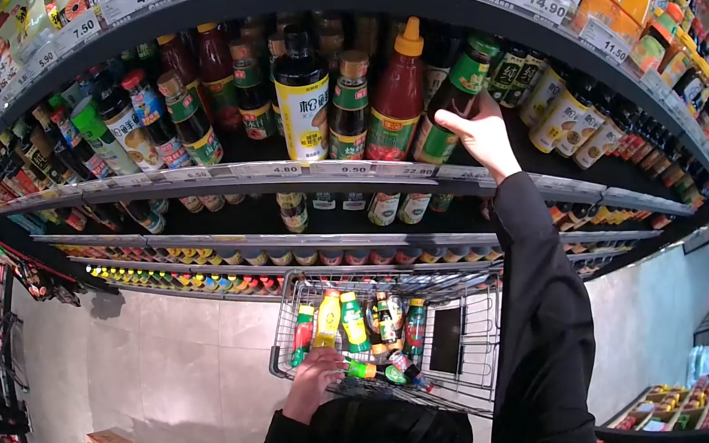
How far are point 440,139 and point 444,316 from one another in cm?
67.7

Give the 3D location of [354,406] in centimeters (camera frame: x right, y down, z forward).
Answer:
(0.0, 40.3, 50.6)

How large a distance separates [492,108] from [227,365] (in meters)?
1.591

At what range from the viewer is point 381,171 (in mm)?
421

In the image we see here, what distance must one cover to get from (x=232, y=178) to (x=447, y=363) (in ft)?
2.674

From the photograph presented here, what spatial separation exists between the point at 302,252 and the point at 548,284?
764 mm

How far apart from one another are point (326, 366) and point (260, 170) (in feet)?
1.147

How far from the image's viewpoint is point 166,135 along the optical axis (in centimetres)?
32.8

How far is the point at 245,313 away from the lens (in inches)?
55.04

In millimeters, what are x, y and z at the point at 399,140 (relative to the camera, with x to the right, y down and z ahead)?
(61, -111, 364)

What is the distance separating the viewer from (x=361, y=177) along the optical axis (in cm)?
43.3

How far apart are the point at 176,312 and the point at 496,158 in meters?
1.725

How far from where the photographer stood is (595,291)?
1379 millimetres

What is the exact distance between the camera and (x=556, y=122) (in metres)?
0.400

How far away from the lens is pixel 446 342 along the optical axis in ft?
2.652

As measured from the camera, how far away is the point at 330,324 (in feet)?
3.063

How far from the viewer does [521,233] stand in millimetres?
294

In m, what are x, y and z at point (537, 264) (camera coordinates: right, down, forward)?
(0.220, 0.050, 0.276)
